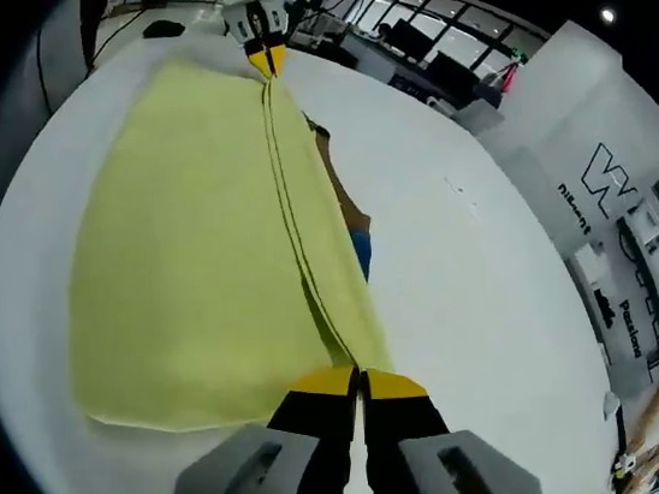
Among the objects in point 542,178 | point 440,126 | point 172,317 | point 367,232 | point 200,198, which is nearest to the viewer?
point 172,317

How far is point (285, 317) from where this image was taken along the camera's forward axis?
125mm

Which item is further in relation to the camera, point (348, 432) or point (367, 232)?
point (367, 232)

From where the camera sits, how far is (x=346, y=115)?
32.6cm

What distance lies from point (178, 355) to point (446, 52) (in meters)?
4.441

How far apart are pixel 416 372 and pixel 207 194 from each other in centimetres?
17.6

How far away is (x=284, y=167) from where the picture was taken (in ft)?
0.635

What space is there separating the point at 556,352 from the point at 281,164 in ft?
1.462

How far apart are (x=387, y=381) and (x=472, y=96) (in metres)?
2.711

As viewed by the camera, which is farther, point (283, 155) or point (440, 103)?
point (440, 103)

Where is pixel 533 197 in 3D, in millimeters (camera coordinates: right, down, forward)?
(838, -215, 793)

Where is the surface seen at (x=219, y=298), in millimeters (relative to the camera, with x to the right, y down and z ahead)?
(-54, 25, 114)

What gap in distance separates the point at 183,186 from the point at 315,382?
138 mm

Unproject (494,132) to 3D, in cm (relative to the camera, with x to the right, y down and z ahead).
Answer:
(155.9, -112.9, 189.1)

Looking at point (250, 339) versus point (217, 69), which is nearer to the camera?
point (250, 339)

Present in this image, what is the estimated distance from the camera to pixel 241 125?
0.669 feet

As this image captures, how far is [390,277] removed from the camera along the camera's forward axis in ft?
0.592

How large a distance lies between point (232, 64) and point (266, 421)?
0.426 metres

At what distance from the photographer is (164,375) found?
8.2 cm

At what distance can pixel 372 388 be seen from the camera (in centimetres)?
8.6

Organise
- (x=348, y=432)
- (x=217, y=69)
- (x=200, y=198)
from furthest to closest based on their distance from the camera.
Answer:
1. (x=217, y=69)
2. (x=200, y=198)
3. (x=348, y=432)

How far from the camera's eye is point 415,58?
2.184 metres

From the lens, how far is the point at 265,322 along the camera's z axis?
119mm
